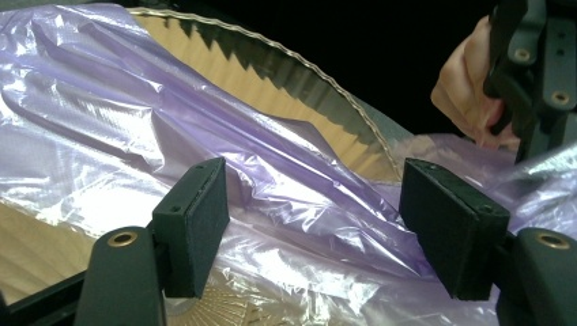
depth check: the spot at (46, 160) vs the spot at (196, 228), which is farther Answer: The spot at (46, 160)
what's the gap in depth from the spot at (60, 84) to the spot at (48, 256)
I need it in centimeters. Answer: 17.7 centimeters
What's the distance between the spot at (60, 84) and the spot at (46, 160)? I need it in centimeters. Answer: 3.1 centimeters
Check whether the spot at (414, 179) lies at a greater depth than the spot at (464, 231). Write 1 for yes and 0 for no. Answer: 1
